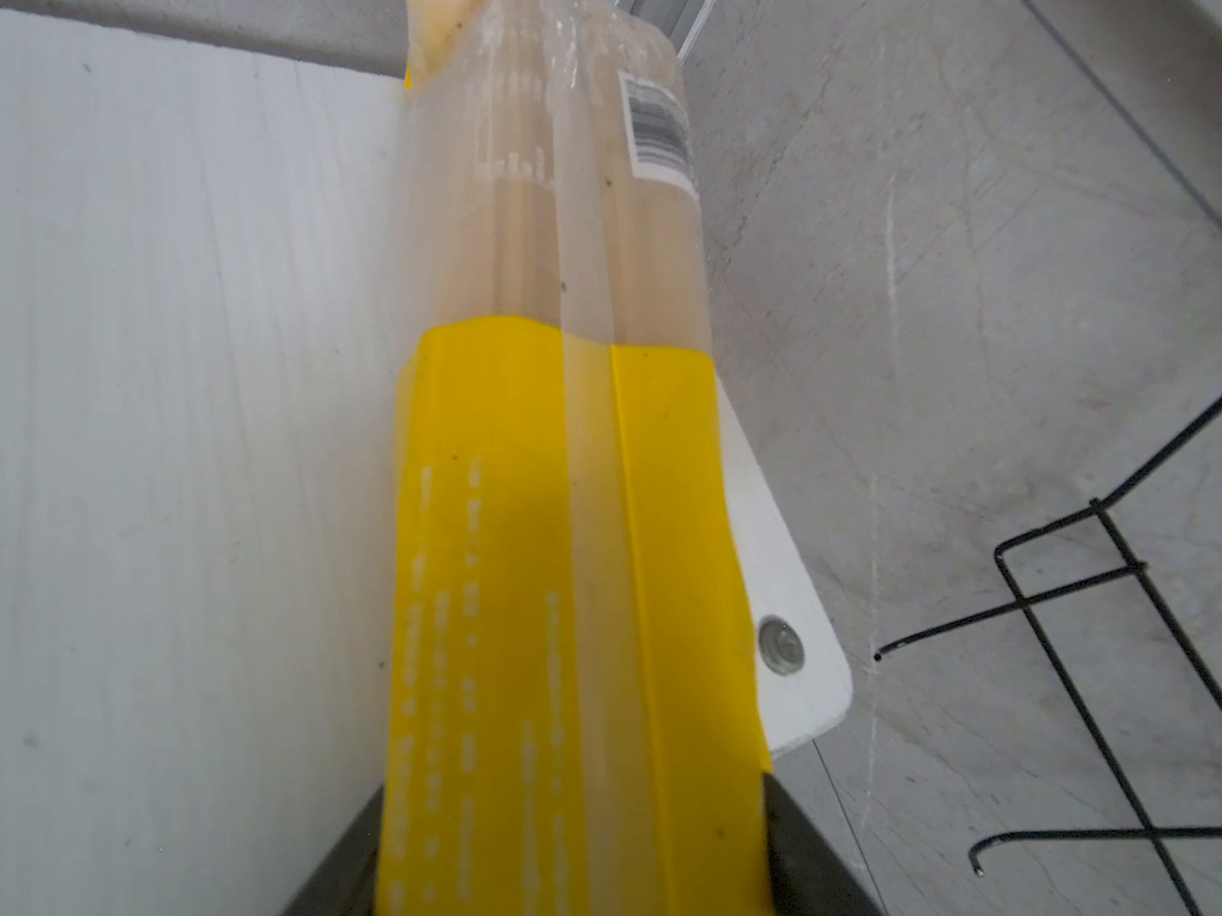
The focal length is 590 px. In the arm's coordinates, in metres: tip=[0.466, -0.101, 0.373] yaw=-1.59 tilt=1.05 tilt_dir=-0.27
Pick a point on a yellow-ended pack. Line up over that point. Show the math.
Yellow-ended pack: pixel (552, 392)
Where the gripper would land: (579, 795)
Offset right in the image ≈ -0.016 m
Offset up in the image ≈ 0.053 m
Image right, in the arm's axes = (cos(yaw), sin(yaw)) = (cos(-1.59), sin(-1.59)) = (-0.019, -1.000)
Image up, in the arm's axes = (-sin(yaw), cos(yaw)) = (1.000, -0.019)
Move = offset right × image right + offset up × image up = -0.016 × (-0.019, -1.000) + 0.053 × (1.000, -0.019) = (0.053, 0.015) m
Target = tip + move = (0.466, -0.101) + (0.053, 0.015) = (0.519, -0.086) m
Length of the move = √(0.053² + 0.015²) = 0.055 m
Already lined up (within 0.02 m)? 0.055 ≥ 0.02, so no
